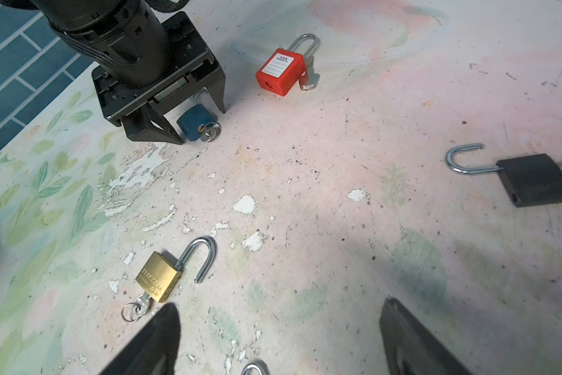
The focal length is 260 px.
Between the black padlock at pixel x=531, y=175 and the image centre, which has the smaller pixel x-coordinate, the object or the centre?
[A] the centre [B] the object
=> A
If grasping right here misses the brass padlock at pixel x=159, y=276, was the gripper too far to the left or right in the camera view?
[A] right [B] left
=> A
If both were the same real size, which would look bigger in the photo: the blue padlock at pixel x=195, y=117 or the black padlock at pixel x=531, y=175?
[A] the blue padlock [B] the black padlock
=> B
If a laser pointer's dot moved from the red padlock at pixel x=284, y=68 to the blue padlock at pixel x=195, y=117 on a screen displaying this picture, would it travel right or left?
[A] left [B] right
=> A
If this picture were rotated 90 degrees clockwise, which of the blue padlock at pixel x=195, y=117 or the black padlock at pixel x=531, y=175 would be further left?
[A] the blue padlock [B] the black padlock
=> B
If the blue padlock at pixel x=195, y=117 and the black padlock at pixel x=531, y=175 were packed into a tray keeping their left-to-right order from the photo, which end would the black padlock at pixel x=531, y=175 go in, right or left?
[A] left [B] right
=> B
